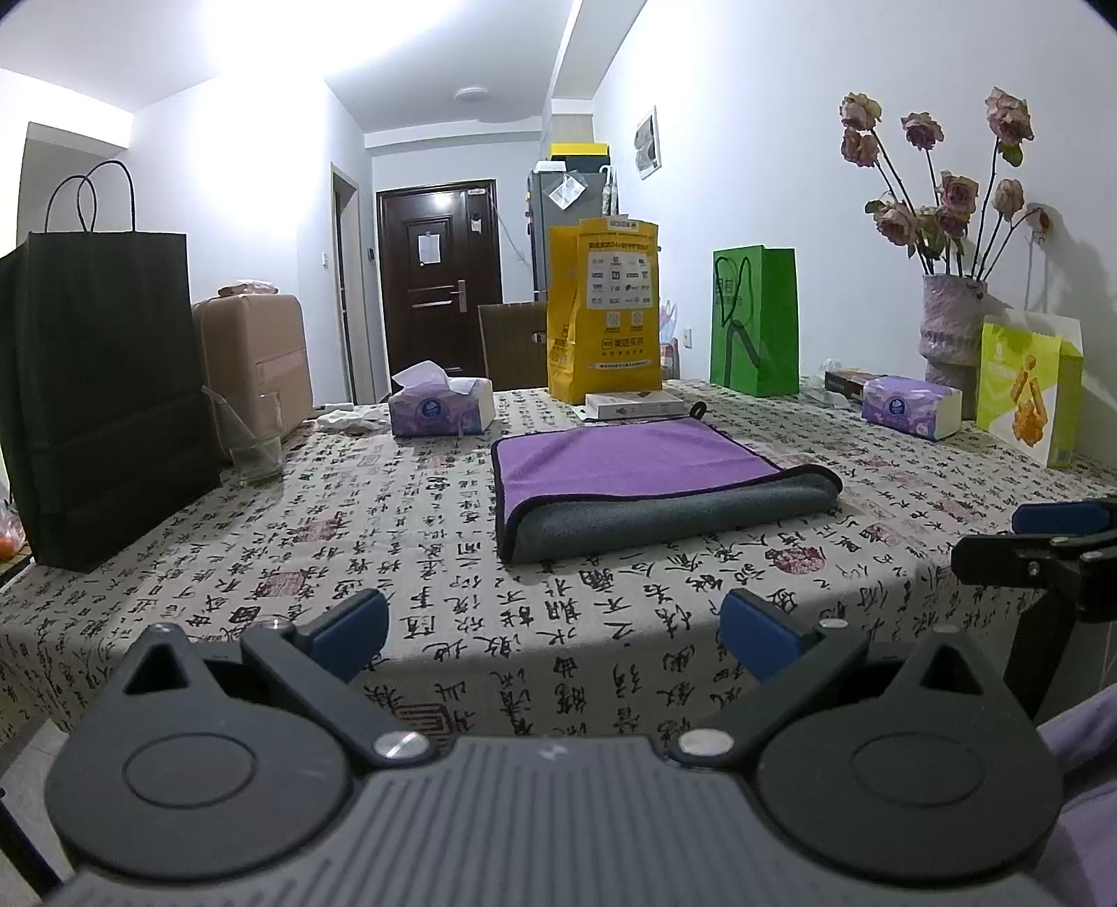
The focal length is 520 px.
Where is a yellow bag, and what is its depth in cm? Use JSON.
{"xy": [602, 297], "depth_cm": 79.9}
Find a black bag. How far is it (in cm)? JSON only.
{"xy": [126, 455], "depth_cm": 40.0}
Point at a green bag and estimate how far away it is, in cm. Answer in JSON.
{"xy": [754, 338], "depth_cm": 85.7}
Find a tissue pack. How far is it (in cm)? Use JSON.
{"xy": [916, 407], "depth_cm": 58.9}
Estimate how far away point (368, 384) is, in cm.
437.4
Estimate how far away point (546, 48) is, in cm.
272.3
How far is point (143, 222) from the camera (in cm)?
192.8
